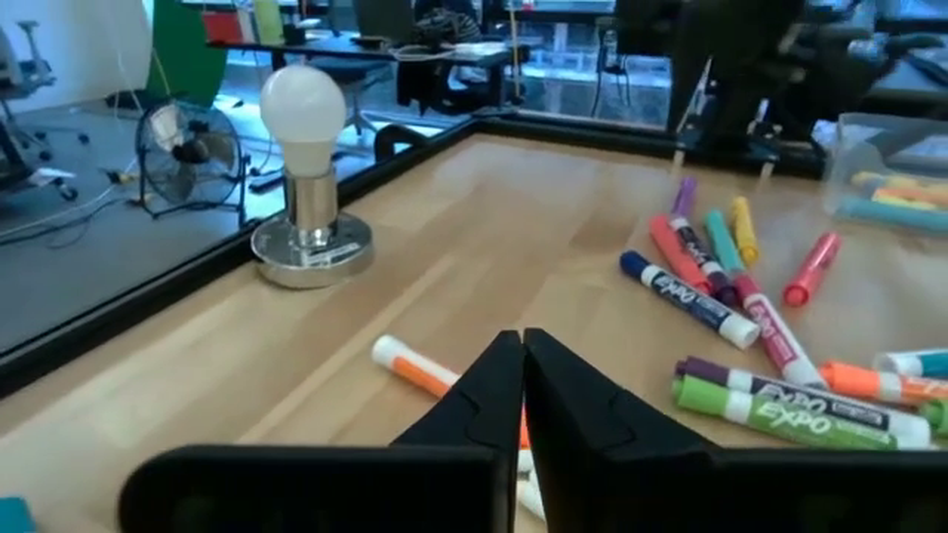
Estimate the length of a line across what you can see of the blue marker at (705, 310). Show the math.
True span ≈ 12.6 cm
Endpoints: (619, 258), (755, 340)
Span in pixels = √((755 - 619)² + (340 - 258)²) = 159 px
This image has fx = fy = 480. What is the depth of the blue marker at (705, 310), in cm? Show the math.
Depth = focal length · true span / span in pixels = 480 · 12.6 / 159 = 38.0 cm
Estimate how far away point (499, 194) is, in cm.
58.4
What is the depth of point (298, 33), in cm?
246.6
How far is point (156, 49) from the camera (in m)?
3.345
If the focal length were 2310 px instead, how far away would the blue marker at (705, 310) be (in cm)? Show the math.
Depth = focal length · true span / span in pixels = 2310 · 12.6 / 159 = 183.1 cm
